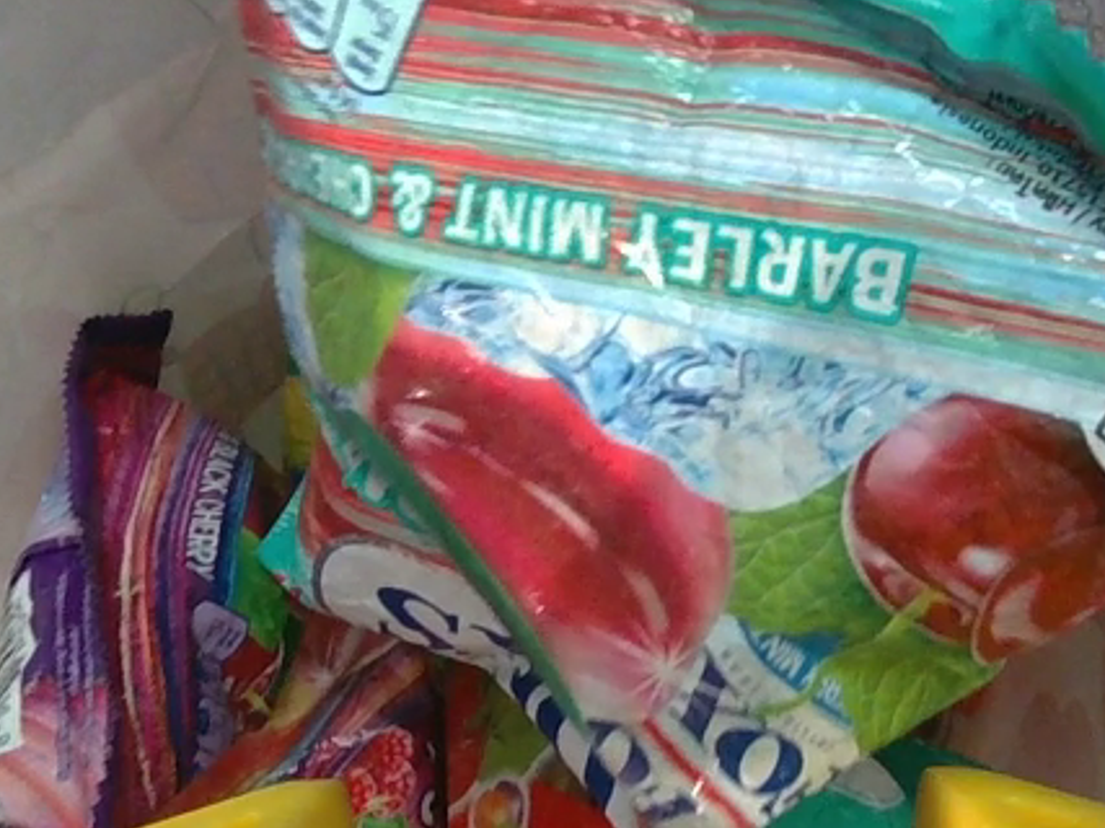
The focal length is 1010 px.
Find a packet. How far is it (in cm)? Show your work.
Pixel: (141, 648)
Edge pixels: (14, 582), (280, 665)
Apparent size = sqrt((280 - 14)**2 + (665 - 582)**2) = 279 px
True size ~ 4.5 cm
Distance = focal length * true size / apparent size = 1010 * 4.5 / 279 = 16.3 cm
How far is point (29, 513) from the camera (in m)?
0.192
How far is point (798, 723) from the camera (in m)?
0.090
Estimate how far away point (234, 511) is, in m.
0.184
